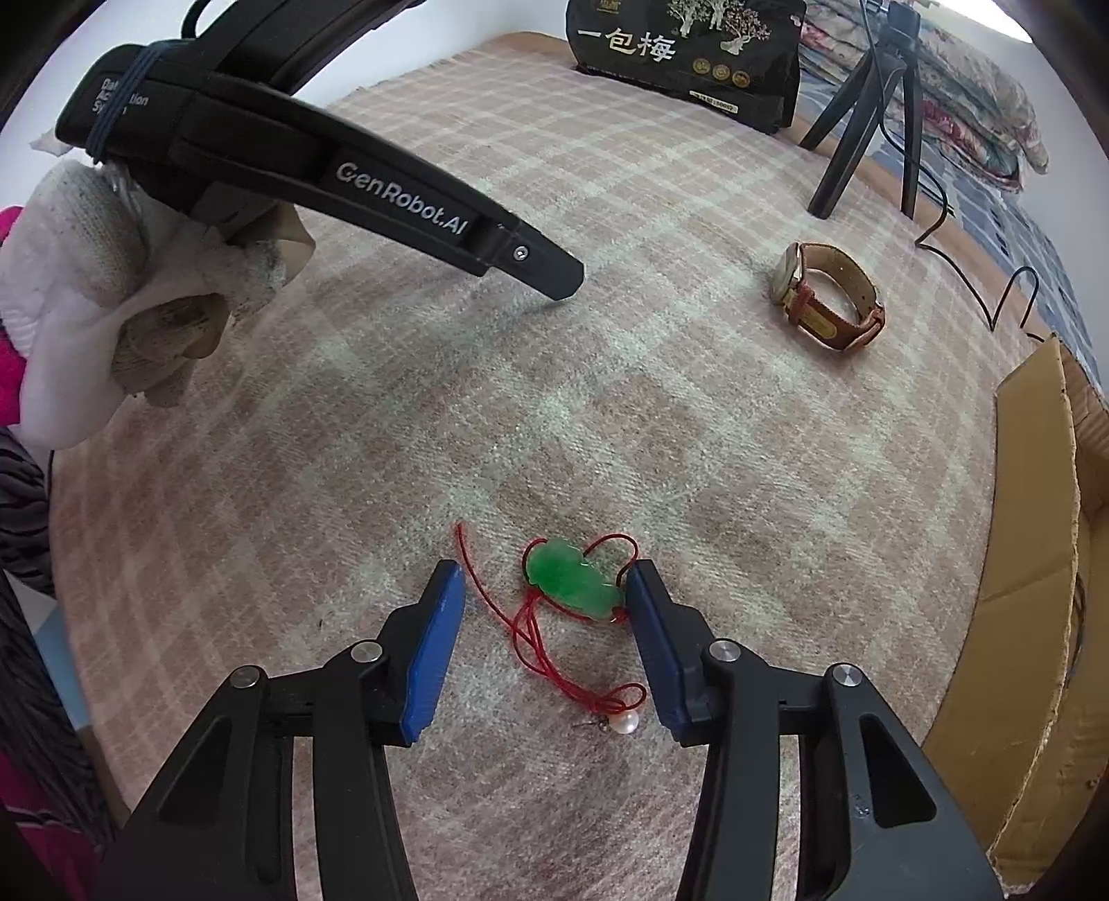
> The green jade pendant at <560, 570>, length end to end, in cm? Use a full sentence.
The length of the green jade pendant at <560, 570> is about 3.0 cm.
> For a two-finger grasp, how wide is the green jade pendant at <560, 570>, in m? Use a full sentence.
The width across the green jade pendant at <560, 570> works out to 0.015 m.
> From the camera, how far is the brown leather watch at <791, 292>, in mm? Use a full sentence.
Along the camera's viewing axis, the brown leather watch at <791, 292> is 151 mm out.
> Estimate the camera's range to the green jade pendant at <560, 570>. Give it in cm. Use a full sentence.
The green jade pendant at <560, 570> appears at a camera distance of 12.2 cm.
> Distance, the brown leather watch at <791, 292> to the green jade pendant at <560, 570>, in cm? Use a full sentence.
The green jade pendant at <560, 570> lies at a distance from the brown leather watch at <791, 292> of about 14.8 cm.
